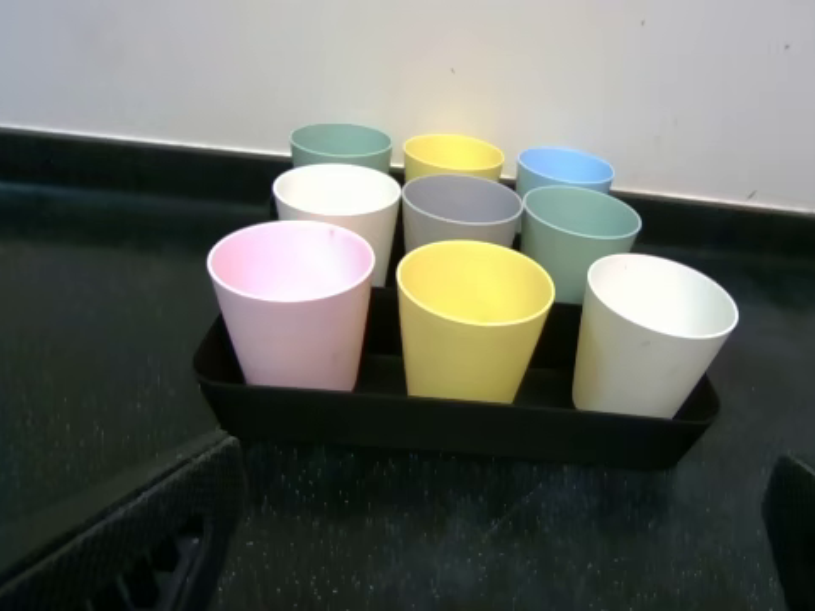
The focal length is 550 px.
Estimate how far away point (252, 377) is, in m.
0.273
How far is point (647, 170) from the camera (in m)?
0.547
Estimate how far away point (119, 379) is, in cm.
30.6
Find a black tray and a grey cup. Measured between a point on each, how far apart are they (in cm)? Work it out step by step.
Black tray: pixel (533, 430), depth ≈ 27.8 cm
Grey cup: pixel (459, 206), depth ≈ 38.1 cm
Gap across the image ≈ 13.8 cm
Depth gap = 38.1 − 27.8 = 10.3 cm
Distance = √(gap across the image² + depth gap²) = √(13.8² + 10.3²) = 17.2 cm
